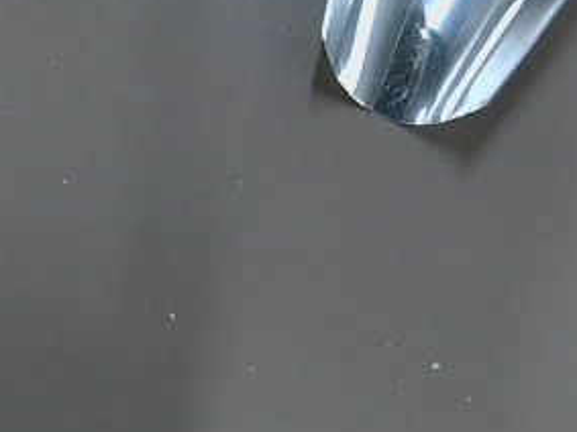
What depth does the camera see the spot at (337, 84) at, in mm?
377mm
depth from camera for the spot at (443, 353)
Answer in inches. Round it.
14in
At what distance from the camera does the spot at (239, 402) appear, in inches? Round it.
14in
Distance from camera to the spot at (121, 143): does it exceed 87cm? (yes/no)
no
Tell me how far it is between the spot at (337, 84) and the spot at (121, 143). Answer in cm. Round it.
9cm
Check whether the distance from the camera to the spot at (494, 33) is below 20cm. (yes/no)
no
